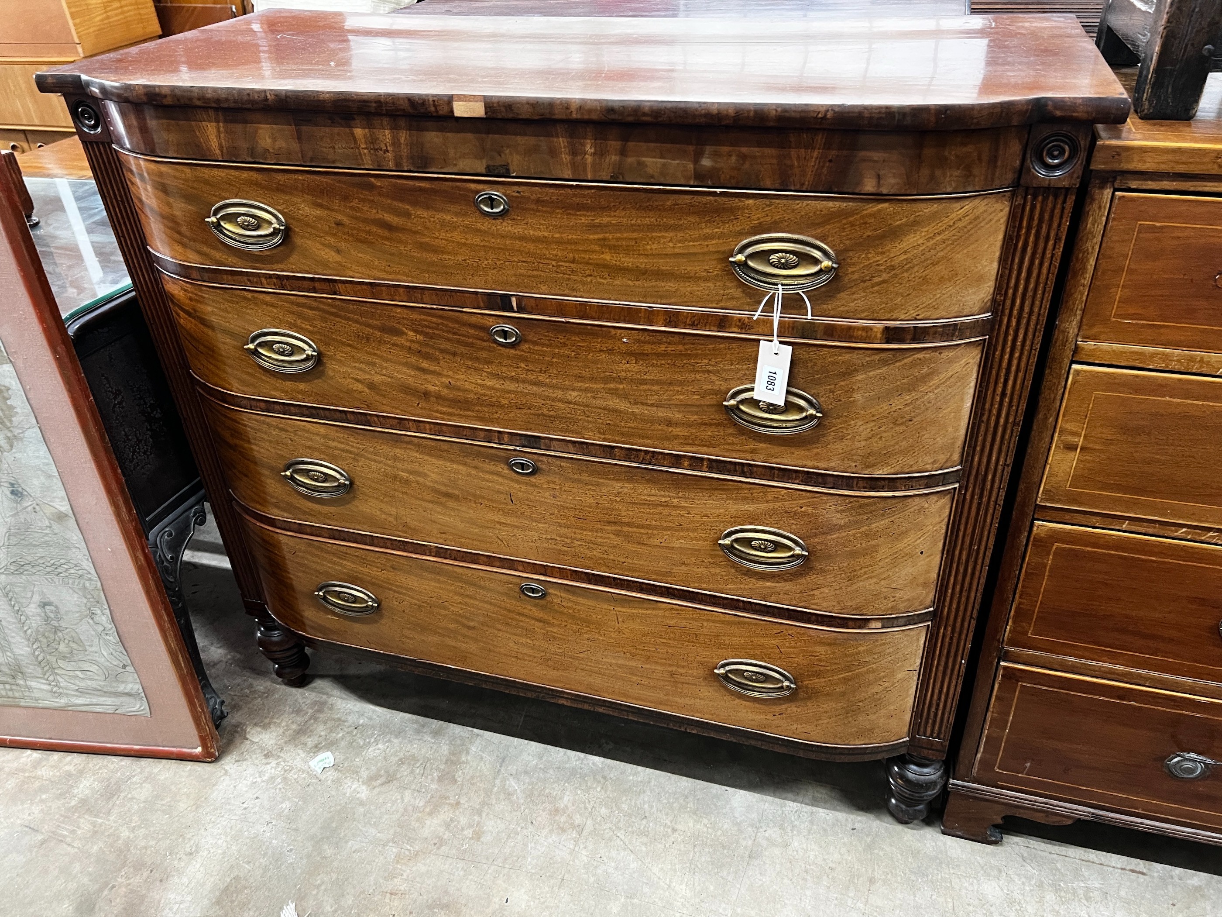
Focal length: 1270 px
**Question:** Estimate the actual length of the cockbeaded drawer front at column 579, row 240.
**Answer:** Roughly 0.97 m.

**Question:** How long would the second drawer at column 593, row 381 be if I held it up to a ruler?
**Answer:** Roughly 0.96 m.

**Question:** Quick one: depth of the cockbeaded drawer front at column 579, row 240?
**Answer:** Roughly 1.45 m.

